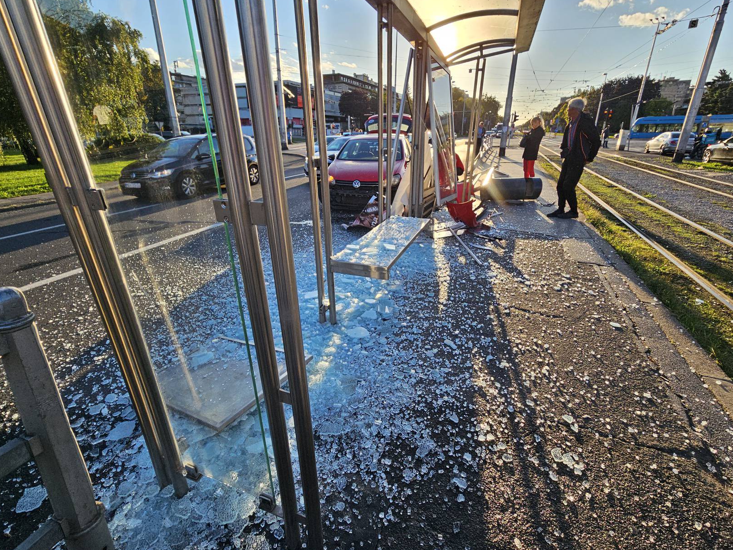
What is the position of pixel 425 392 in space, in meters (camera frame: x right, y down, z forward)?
(0.40, 0.82, 2.54)

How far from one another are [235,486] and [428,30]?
5375 millimetres

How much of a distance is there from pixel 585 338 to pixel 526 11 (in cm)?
347

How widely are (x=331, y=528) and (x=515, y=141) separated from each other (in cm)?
5146

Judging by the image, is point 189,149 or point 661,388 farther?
point 661,388

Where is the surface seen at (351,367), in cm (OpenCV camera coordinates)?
(-12, 71, 278)

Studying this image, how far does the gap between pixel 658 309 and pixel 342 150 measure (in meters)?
6.28

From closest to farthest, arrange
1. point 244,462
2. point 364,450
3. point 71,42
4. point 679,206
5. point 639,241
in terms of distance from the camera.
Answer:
point 71,42, point 244,462, point 364,450, point 639,241, point 679,206

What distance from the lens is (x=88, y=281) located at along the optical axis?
1352 mm

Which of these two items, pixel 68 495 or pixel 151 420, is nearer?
pixel 68 495

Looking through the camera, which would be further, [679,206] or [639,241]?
[679,206]

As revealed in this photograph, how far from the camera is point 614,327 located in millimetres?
3411

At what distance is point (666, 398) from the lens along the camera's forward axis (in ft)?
8.34

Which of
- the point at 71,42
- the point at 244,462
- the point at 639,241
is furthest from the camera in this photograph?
the point at 639,241

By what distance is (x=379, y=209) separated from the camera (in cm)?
412

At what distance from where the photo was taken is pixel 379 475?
194cm

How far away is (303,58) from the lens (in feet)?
7.51

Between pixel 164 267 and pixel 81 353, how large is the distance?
196 cm

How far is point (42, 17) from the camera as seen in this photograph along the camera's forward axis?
1059 millimetres

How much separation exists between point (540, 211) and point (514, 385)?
6197mm

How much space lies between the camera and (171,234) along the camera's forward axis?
148 centimetres

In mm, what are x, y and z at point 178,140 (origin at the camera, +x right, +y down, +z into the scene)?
(-644, -457, 1216)

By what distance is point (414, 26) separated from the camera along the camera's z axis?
4.21 metres
